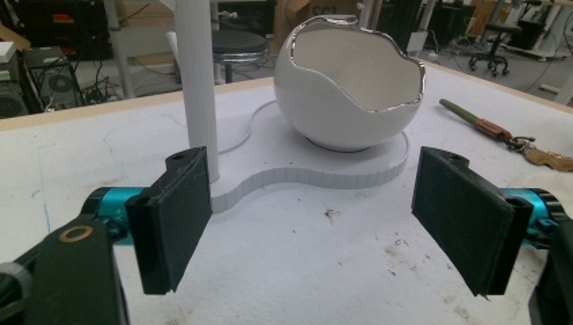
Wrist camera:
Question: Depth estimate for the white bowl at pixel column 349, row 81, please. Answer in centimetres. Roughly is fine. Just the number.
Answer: 33

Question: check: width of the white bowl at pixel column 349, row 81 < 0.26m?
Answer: yes

